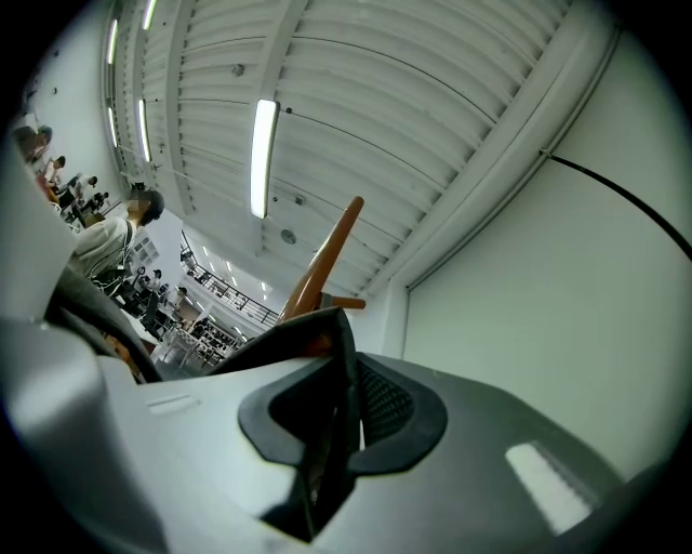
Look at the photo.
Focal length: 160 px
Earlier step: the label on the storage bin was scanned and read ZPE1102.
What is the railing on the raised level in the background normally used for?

Keeping people from falling off

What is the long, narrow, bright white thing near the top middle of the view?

It is a ceiling light.

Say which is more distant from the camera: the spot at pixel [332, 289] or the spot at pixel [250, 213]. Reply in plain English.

When the spot at pixel [332, 289] and the spot at pixel [250, 213] are compared by camera distance, the farther is the spot at pixel [332, 289].

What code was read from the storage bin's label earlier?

The label on the storage bin read ZPE1102.

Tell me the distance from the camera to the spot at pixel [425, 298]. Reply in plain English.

The spot at pixel [425, 298] lies at roughly 1.44 meters from the camera.

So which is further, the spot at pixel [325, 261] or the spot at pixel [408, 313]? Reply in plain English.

Between the spot at pixel [325, 261] and the spot at pixel [408, 313], the one lying at greater depth is the spot at pixel [408, 313].

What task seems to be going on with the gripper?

The gripper seems to be holding or handling something dark, with an orange-brown rod-like object just beyond it, but the exact task isn't clear.

